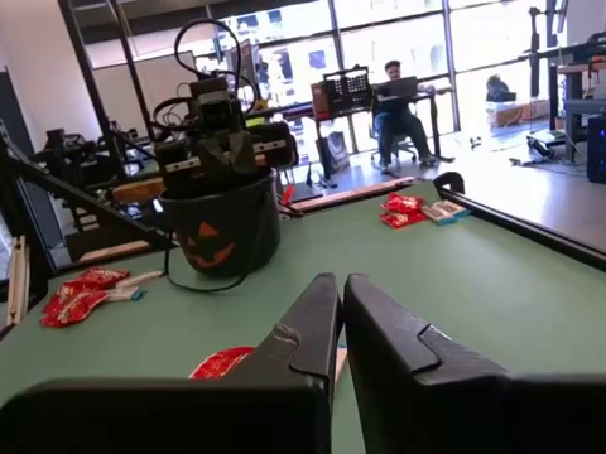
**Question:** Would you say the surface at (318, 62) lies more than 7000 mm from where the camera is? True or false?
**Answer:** False.

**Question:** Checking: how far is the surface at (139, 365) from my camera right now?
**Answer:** The surface at (139, 365) sits about 44.5 cm away.

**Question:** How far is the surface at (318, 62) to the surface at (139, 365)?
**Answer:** It comes to 412.5 cm.

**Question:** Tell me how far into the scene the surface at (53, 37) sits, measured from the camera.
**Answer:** Close to 341.7 cm.

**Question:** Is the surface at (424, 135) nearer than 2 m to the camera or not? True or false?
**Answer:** False.

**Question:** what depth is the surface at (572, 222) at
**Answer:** I'd say 250.3 cm.

